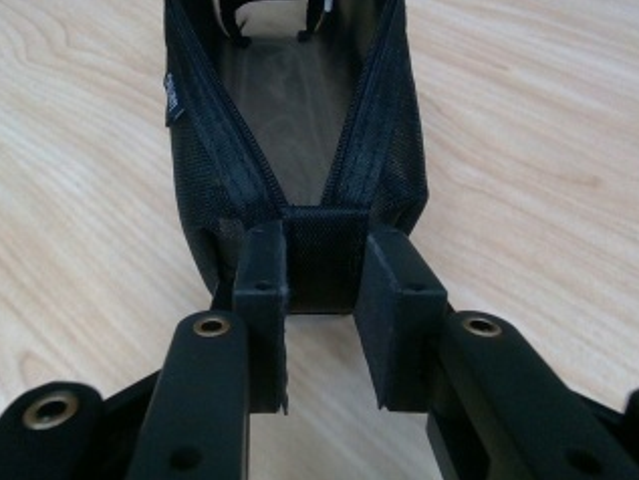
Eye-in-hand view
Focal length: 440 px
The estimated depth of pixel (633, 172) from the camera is 22.1cm.
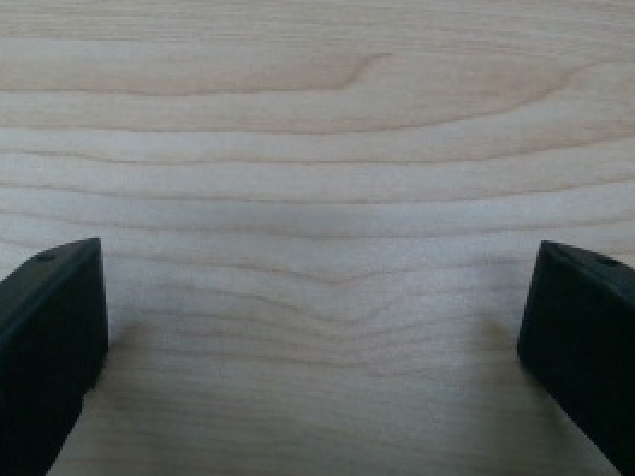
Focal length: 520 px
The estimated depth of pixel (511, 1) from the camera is 15.6cm.
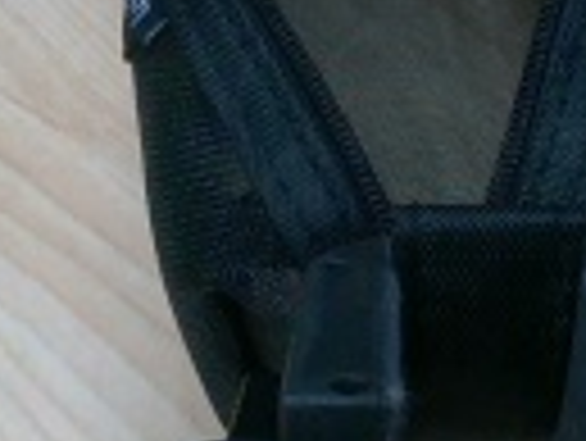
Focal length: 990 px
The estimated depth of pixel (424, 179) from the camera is 20.0cm.
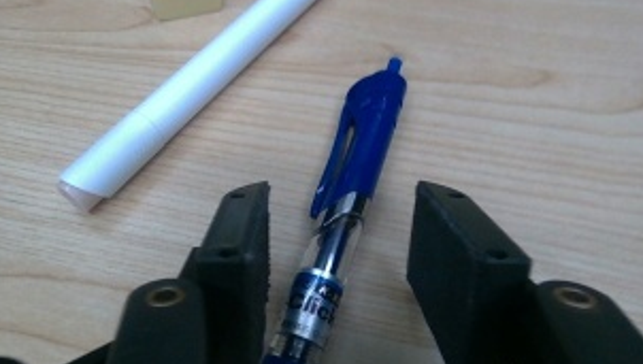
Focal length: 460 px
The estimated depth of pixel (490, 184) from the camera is 13.0cm.
